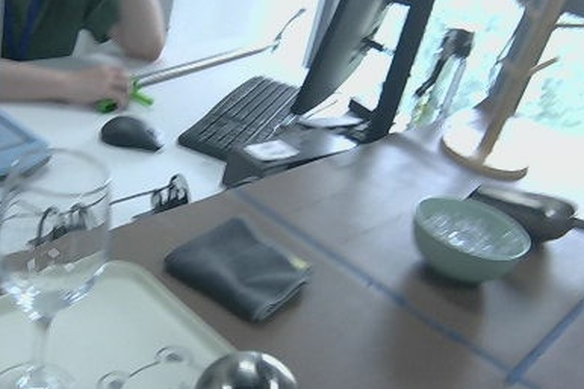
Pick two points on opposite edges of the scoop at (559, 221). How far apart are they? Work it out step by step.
Actual size ≈ 4.6 cm
Edges: (555, 238), (565, 200)
Apparent size = √((565 − 555)² + (238 − 200)²) = 39 px
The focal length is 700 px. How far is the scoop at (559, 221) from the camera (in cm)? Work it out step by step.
Distance = focal length × actual size / apparent size = 700 × 4.6 / 39 = 82.6 cm
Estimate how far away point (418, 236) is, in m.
0.70
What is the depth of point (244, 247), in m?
0.67
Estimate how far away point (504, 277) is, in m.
0.70
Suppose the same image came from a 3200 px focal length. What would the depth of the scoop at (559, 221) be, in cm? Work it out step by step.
Distance = focal length × actual size / apparent size = 3200 × 4.6 / 39 = 377.4 cm
